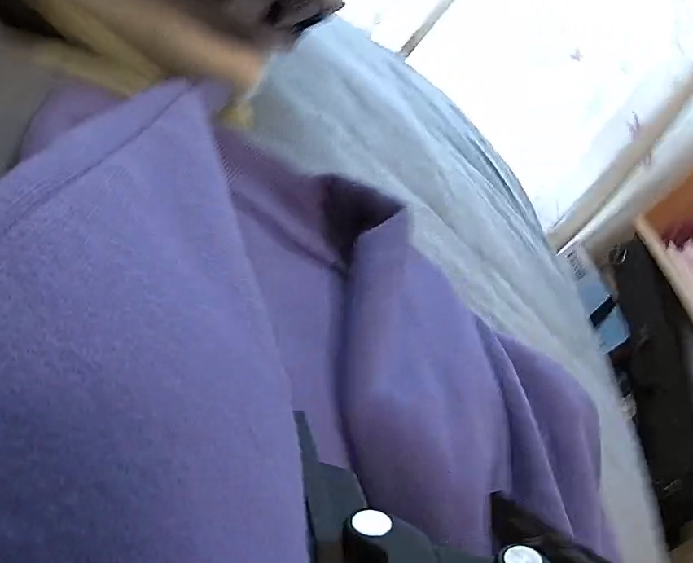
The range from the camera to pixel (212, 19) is 25.2 cm.
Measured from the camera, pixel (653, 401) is 104.5 cm away.
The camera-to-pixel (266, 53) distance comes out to 28.2 cm.
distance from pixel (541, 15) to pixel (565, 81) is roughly 20.9 cm
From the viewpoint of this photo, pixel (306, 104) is 44.9 cm away.
